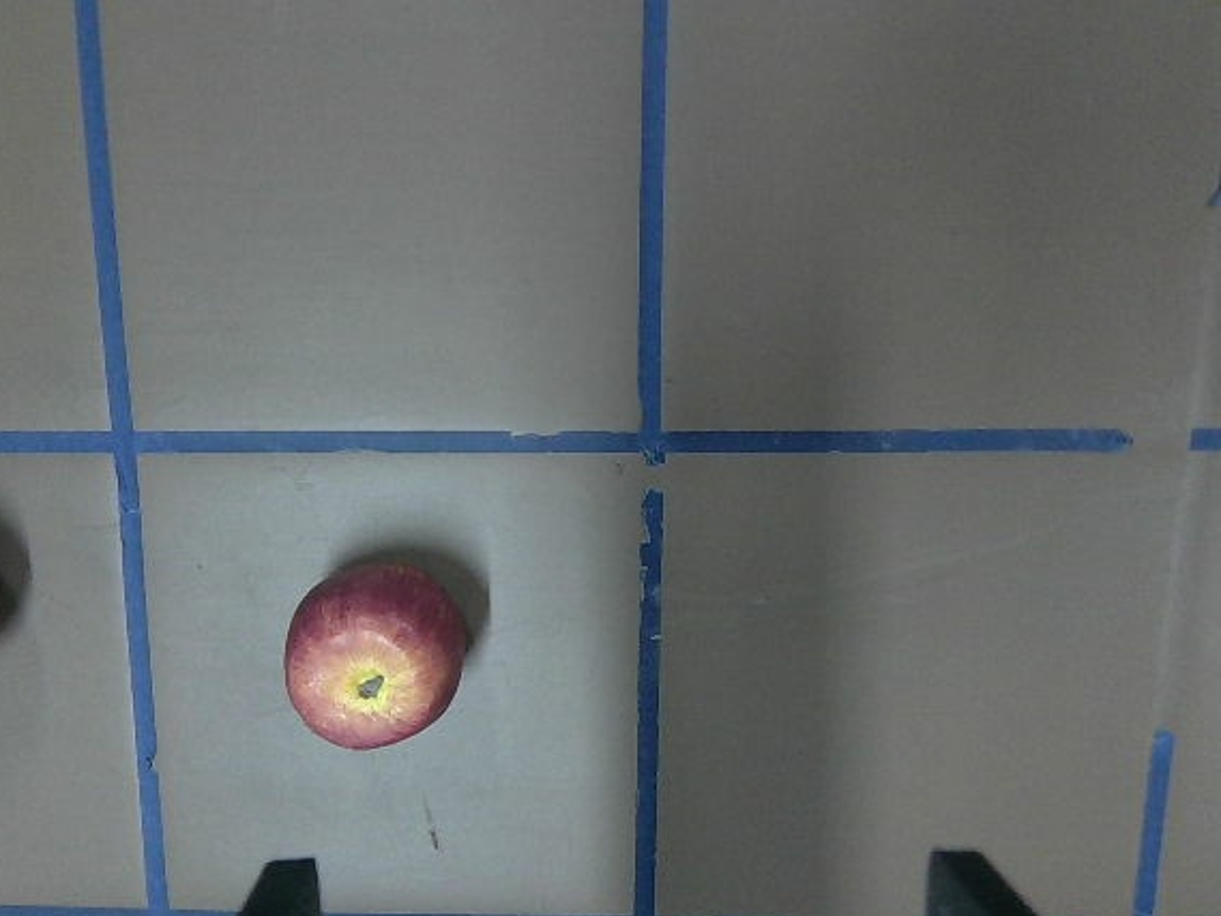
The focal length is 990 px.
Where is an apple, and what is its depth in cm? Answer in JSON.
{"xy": [378, 633], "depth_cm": 39.7}
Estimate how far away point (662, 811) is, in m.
0.475
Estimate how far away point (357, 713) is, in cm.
40.3
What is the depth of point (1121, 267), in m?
0.421
